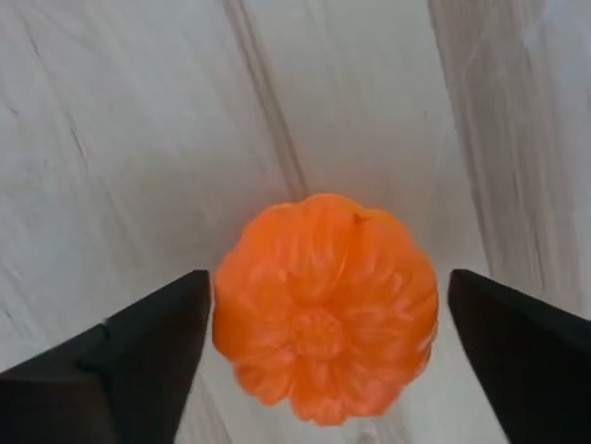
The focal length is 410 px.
- depth of the orange ridged ball at (325, 309)
Answer in a sentence.
- The z-distance from the camera to the orange ridged ball at (325, 309) is 3.2 inches.
